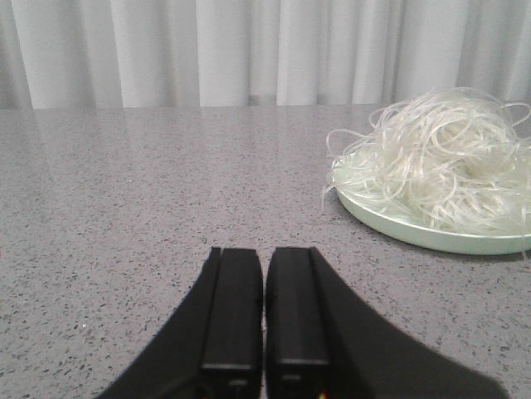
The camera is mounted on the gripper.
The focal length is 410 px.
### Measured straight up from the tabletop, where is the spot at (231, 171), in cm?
Around 0.0 cm.

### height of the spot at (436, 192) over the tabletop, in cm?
Around 3.5 cm.

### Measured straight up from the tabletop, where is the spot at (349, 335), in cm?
Around 10.2 cm.

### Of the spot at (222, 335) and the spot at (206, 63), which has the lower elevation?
The spot at (206, 63).

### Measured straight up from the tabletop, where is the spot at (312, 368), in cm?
Around 9.5 cm.

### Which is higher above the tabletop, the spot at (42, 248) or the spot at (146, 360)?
The spot at (146, 360).

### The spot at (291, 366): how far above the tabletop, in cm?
Around 9.6 cm.

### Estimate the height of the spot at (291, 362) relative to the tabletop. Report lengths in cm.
Around 9.6 cm.

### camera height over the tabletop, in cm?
Around 15.6 cm.

